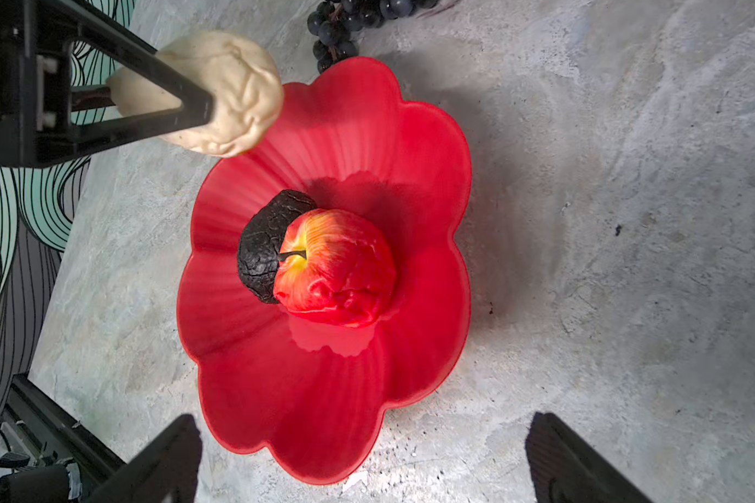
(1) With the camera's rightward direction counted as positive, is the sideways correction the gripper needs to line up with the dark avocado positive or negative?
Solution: Negative
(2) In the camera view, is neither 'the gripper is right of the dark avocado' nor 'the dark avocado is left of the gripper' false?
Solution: Yes
